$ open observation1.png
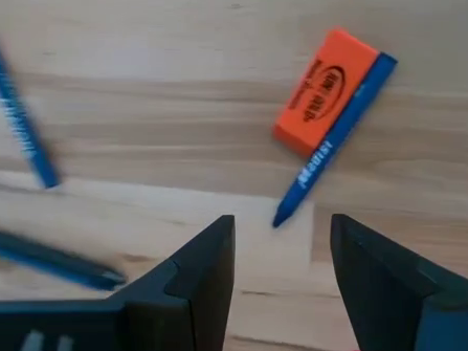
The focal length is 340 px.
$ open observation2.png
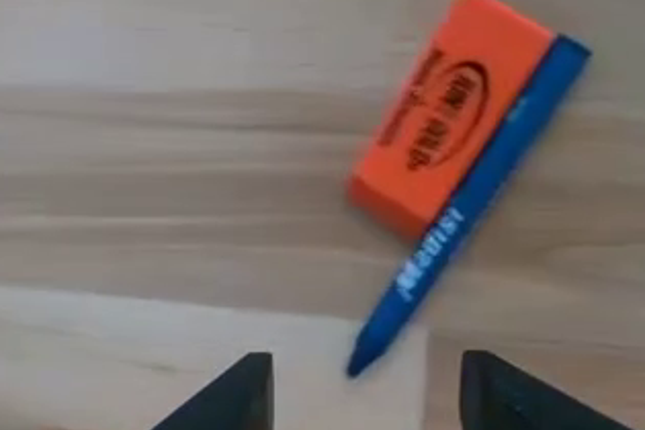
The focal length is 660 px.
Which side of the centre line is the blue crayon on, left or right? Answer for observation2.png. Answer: Right
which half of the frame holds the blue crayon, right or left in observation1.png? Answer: Right
